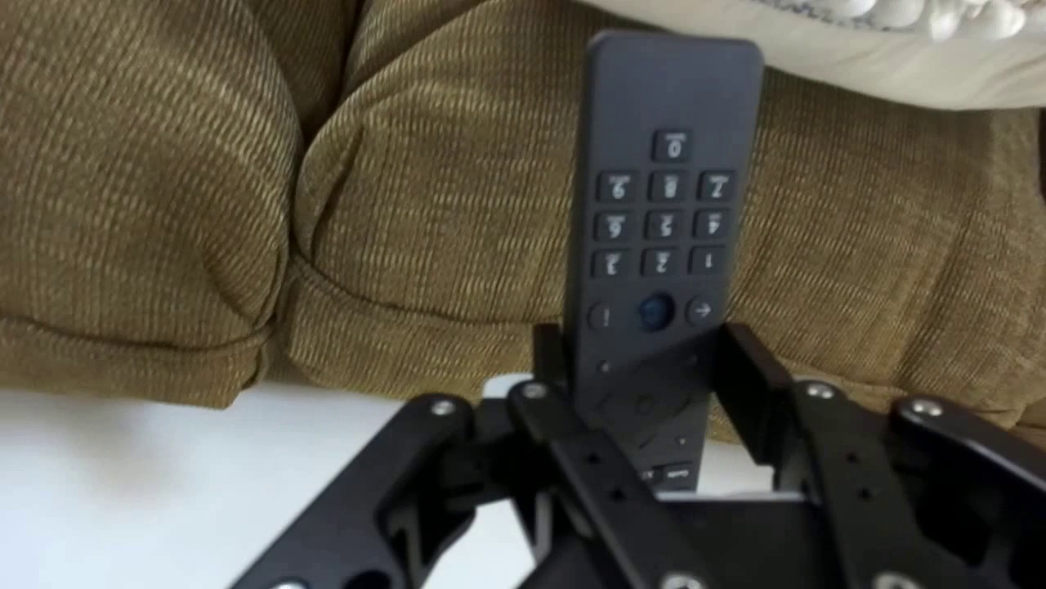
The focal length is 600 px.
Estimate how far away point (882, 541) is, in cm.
7.6
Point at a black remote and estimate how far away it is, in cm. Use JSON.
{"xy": [670, 107], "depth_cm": 14.0}
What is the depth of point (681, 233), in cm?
15.0
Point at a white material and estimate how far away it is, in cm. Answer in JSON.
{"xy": [154, 492], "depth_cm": 37.7}
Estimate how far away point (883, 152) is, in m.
0.346
